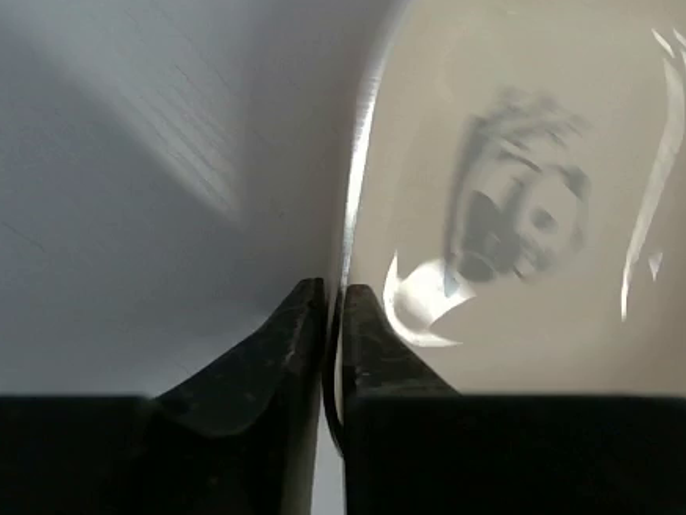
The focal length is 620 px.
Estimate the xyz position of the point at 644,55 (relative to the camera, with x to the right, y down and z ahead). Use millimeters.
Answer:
(93, -62, 185)

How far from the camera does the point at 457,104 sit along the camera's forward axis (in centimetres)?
16.2

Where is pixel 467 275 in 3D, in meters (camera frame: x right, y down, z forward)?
(0.035, 0.005, 0.173)

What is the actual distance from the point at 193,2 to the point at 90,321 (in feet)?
0.23

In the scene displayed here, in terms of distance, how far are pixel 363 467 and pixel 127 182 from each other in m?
0.11

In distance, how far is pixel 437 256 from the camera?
168mm

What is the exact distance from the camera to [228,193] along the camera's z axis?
0.14 metres

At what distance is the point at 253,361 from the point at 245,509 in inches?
1.22

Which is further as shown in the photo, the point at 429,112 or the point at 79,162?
the point at 429,112

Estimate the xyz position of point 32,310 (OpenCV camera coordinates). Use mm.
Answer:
(-64, 11, 129)

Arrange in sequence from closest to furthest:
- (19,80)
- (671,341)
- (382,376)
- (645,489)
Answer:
1. (645,489)
2. (382,376)
3. (19,80)
4. (671,341)

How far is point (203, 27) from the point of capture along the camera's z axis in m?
0.13

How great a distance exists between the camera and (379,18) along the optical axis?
14.7 cm

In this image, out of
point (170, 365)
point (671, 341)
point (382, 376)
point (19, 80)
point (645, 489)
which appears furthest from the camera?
point (671, 341)

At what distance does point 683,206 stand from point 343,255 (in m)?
0.13

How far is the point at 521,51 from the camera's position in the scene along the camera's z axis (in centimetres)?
16.7

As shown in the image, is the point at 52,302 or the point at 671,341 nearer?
the point at 52,302

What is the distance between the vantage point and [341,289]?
152 mm

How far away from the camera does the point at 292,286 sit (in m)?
0.15

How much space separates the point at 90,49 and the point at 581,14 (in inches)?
5.25

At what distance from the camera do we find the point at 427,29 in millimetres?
155

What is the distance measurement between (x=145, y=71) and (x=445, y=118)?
0.251 ft

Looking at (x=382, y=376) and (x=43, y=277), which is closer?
(x=382, y=376)
